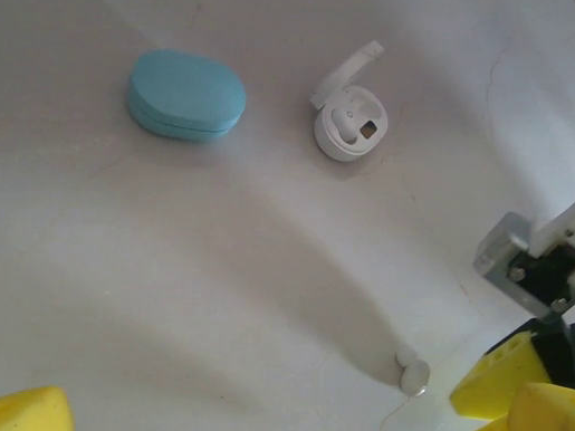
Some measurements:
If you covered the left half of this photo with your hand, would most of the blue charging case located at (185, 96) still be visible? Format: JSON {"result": "no"}
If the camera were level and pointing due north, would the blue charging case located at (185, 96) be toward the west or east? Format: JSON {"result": "west"}
